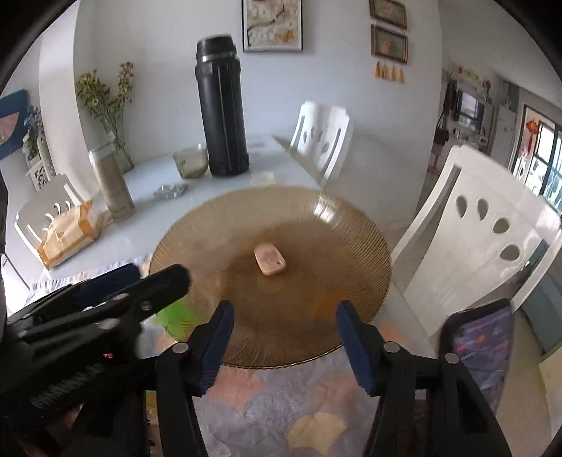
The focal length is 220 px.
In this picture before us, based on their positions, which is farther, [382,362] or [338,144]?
[338,144]

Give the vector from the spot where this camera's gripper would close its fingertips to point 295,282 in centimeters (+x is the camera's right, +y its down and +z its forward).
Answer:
(1.5, 0.5, 14.7)

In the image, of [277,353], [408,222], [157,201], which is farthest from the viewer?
[408,222]

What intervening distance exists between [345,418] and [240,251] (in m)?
0.26

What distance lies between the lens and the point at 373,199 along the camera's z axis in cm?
130.8

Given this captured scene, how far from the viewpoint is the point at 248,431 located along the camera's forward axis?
146 mm

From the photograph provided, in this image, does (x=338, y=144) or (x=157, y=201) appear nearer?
(x=157, y=201)

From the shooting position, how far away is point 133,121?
651 mm

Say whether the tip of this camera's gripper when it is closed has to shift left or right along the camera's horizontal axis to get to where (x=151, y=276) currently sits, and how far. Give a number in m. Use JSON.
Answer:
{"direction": "left", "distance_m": 0.068}

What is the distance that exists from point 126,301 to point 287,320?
0.610 ft

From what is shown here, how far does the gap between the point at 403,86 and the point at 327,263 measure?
1228mm

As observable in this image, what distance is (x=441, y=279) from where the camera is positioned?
0.43m

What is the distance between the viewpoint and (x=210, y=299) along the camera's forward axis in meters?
0.26

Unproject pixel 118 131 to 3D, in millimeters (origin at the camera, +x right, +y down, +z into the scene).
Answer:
(-697, -501, 613)

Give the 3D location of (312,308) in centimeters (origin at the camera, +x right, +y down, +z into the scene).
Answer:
(3.4, 6.8, 24.4)

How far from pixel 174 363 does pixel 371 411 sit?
19.0cm

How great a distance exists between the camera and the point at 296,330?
223 mm

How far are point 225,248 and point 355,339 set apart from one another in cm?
25.7

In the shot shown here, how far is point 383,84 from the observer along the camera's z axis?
2.615ft

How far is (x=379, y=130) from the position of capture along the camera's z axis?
3.226ft

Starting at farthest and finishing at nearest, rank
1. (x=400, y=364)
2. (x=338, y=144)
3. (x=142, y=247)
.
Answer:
1. (x=338, y=144)
2. (x=142, y=247)
3. (x=400, y=364)

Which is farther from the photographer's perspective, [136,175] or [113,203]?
[136,175]

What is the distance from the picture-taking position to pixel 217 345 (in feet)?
0.28

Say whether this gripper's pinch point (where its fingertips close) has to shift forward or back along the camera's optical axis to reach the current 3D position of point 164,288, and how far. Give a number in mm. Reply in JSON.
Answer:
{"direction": "back", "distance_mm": 34}

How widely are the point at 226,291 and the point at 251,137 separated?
0.81 meters

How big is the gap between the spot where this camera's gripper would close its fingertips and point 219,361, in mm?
56

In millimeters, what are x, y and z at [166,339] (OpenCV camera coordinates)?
(-139, 107, 217)
